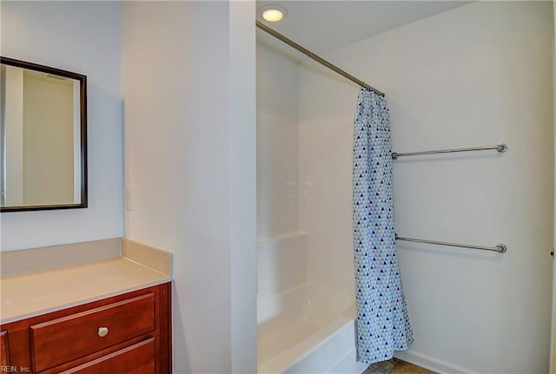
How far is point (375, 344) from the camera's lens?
5.97 feet

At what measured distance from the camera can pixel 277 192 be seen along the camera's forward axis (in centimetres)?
244

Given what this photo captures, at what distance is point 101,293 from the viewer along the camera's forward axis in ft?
3.65

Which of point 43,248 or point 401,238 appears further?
point 401,238

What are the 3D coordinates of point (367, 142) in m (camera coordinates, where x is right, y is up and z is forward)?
(0.59, 0.29, 1.93)

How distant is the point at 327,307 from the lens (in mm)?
2439

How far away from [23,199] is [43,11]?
0.89m

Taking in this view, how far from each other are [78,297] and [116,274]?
10.1 inches

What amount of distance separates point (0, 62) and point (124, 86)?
1.63 feet

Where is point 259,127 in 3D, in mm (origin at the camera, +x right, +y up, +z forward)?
(-146, 467, 2273)

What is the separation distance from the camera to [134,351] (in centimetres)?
119

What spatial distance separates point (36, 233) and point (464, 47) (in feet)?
8.55

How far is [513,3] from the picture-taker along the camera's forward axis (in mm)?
1678

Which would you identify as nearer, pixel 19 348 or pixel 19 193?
pixel 19 348

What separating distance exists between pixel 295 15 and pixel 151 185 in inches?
55.8

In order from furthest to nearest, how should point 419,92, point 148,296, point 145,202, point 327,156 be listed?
point 327,156 → point 419,92 → point 145,202 → point 148,296

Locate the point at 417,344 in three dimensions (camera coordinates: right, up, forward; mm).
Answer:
(981, -1112, 2053)

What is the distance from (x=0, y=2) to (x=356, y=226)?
213cm

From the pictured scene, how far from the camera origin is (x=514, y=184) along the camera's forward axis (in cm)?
168

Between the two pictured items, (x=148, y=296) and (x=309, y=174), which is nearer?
(x=148, y=296)

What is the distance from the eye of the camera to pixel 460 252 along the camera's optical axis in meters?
1.87

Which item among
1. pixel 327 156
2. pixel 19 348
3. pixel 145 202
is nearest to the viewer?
pixel 19 348

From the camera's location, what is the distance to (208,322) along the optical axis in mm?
1126
